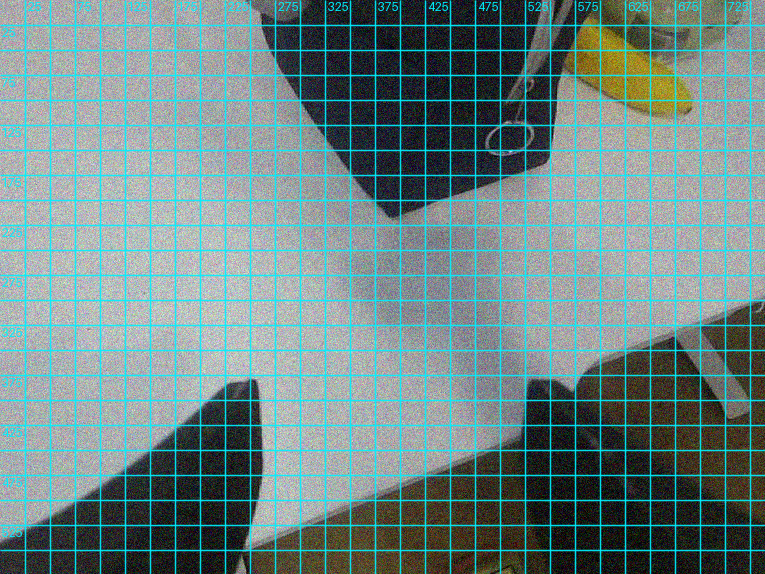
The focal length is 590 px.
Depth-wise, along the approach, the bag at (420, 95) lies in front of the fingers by 237 mm.
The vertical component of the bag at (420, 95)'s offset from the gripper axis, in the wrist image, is 45 mm up.
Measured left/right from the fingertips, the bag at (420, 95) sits 17 mm to the right.
